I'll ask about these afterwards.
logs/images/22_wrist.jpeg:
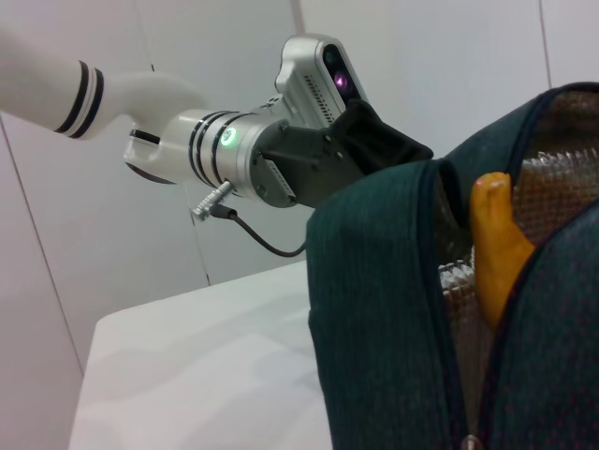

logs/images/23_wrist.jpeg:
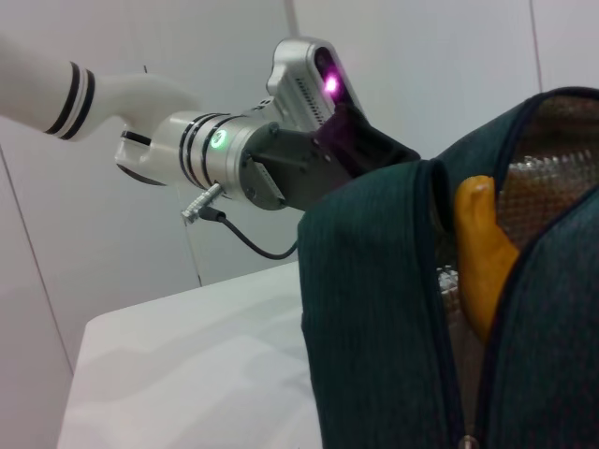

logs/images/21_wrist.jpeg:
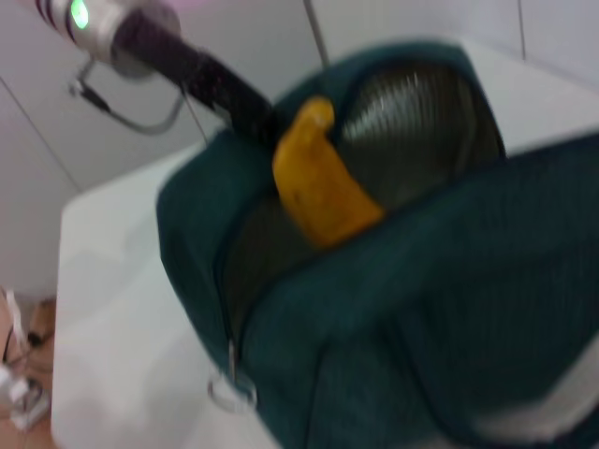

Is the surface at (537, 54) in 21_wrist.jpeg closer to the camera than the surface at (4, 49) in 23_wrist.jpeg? No.
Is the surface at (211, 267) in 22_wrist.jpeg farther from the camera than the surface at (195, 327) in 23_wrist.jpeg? Yes.
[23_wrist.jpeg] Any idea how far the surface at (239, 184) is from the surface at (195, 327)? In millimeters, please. About 323mm.
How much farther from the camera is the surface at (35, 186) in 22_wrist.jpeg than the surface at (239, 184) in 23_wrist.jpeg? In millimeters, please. 1019mm.
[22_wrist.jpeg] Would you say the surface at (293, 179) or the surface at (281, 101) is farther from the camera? The surface at (281, 101).
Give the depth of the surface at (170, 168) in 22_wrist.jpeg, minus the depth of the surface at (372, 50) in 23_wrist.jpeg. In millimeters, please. -605mm.
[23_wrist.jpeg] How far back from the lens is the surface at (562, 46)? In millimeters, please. About 627mm.
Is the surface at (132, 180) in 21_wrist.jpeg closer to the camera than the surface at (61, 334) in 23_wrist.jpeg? Yes.
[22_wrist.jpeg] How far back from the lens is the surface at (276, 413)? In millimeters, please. About 418mm.
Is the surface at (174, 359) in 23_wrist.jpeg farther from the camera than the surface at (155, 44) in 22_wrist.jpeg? No.
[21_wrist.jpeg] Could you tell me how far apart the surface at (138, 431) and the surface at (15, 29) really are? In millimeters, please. About 1155mm.
